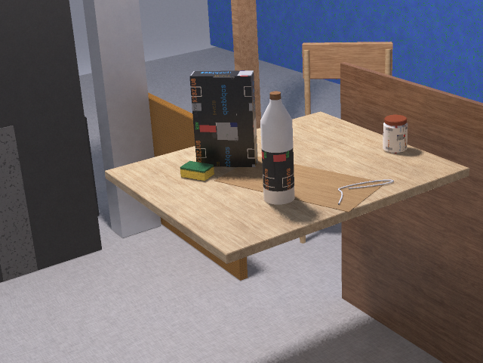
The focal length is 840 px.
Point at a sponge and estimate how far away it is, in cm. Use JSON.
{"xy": [197, 170], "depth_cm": 252.8}
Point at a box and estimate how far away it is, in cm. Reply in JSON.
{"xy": [224, 118], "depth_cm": 255.8}
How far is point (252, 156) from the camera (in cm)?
259.4
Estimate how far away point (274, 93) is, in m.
2.259
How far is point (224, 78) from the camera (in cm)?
250.7
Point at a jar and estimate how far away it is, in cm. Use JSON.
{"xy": [395, 134], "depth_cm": 262.4}
